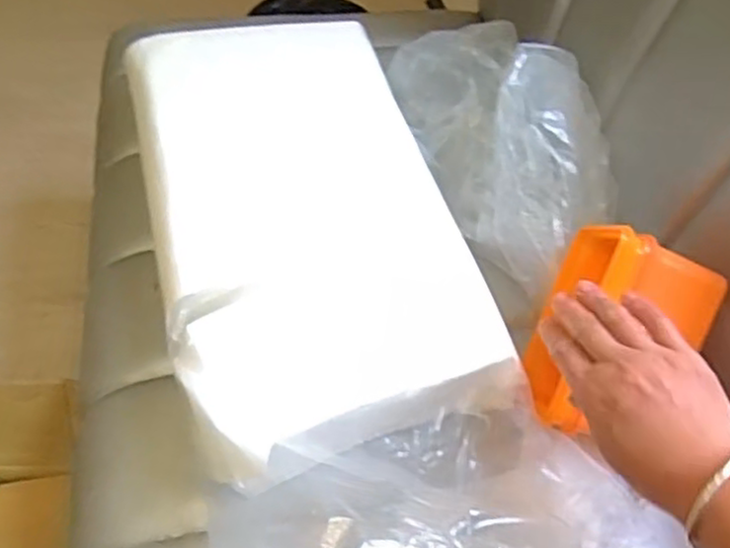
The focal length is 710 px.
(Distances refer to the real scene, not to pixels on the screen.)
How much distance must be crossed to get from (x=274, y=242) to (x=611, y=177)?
334mm

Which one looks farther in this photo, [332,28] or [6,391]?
[332,28]

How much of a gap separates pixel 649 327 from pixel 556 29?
45.7 cm

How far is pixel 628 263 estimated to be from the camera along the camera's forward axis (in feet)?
1.681

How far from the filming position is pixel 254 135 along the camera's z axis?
712mm

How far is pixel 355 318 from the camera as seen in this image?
593 mm

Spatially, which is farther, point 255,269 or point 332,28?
point 332,28

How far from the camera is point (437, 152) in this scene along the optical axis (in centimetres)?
76.7

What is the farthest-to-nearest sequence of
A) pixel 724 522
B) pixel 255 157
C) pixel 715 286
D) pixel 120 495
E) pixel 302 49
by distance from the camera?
pixel 302 49 > pixel 255 157 > pixel 120 495 > pixel 715 286 > pixel 724 522

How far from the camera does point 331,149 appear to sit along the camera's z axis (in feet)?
2.328

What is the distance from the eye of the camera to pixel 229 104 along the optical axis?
2.415 ft

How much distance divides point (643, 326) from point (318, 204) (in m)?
0.327

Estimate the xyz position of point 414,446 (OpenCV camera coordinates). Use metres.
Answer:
(0.035, 0.123, 0.502)

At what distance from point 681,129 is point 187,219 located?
43.9 cm

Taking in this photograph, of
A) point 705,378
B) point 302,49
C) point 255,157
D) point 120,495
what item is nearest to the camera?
point 705,378

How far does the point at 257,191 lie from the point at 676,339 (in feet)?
1.282

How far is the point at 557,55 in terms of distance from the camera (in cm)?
68.4

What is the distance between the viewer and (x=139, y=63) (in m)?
0.764

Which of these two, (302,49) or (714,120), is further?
(302,49)

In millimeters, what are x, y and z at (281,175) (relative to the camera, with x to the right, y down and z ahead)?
(-81, -96, 682)

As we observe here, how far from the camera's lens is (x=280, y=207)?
0.658 m

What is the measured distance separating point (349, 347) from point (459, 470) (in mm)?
139

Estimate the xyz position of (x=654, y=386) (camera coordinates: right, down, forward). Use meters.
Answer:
(0.167, 0.065, 0.411)
